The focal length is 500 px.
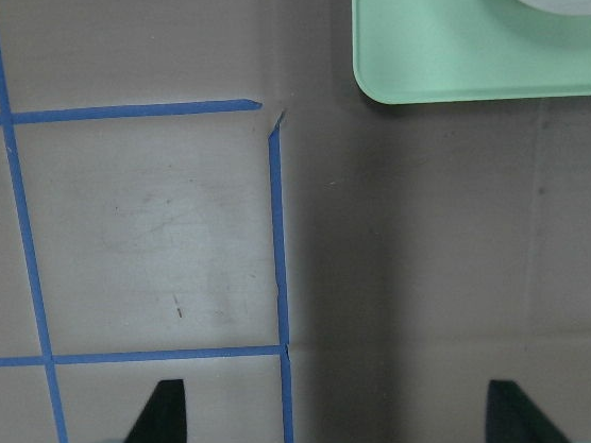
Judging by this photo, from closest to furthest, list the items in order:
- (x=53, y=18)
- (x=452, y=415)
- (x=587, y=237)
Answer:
(x=53, y=18)
(x=587, y=237)
(x=452, y=415)

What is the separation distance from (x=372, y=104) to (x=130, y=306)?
30.0 centimetres

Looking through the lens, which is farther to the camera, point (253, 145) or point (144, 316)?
point (144, 316)

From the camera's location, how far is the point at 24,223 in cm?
46.7

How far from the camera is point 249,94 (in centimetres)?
44.2

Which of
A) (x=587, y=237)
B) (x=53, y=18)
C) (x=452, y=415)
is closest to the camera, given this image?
(x=53, y=18)

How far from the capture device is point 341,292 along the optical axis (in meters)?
0.48

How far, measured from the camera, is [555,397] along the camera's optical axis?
0.51 m

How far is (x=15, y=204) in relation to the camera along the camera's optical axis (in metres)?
0.46

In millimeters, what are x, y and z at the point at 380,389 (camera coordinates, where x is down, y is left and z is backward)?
(172, -86, -506)

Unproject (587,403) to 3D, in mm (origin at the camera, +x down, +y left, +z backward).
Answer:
(188, -302, -512)

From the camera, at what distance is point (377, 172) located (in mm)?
459

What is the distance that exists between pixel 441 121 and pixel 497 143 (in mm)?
56

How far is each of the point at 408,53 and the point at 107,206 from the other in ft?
1.00

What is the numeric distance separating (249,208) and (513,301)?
0.895 feet

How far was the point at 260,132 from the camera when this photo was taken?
1.476 feet

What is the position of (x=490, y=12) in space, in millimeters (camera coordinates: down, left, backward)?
(-178, -166, -428)

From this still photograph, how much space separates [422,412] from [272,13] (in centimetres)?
41.5

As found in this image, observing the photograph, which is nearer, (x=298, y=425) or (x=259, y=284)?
(x=259, y=284)

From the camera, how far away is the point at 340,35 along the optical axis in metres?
0.43

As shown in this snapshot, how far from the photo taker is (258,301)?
48.5 cm

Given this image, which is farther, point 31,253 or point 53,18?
point 31,253

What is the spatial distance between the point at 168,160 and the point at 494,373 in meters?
0.38
